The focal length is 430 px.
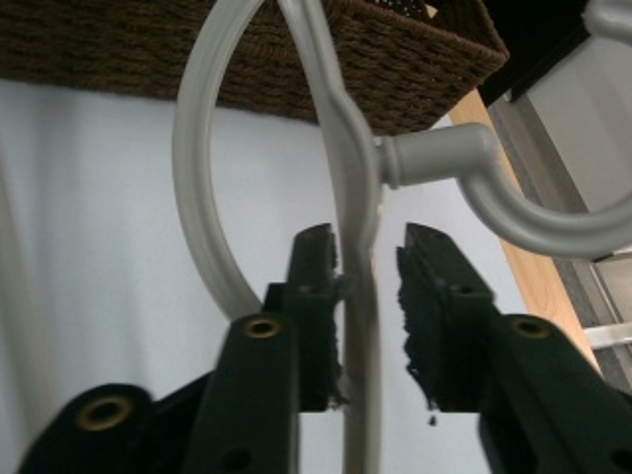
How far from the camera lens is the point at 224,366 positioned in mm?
63

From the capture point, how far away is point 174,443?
6.3 centimetres

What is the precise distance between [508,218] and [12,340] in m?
0.239

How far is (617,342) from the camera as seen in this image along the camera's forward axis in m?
1.379

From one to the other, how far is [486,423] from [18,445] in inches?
8.82

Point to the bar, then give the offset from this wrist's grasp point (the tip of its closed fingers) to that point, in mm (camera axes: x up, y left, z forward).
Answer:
(356, 245), offset (4, 3, -4)

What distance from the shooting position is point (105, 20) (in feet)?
0.806

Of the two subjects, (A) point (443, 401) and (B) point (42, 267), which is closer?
(A) point (443, 401)

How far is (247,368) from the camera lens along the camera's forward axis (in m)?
0.063

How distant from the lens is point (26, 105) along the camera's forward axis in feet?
0.904

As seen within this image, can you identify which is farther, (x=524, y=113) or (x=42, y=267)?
(x=524, y=113)

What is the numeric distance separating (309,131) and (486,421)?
318mm

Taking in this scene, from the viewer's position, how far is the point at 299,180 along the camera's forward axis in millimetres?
338

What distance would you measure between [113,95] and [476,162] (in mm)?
285

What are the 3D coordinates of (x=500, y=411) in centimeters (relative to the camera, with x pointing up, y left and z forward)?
(-2.8, -2.9, 6.7)

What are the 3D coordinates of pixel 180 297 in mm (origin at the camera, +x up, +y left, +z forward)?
(-37, 82, 264)

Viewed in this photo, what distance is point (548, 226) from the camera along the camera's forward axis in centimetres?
10.3

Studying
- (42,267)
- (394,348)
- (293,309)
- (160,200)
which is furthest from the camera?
(394,348)
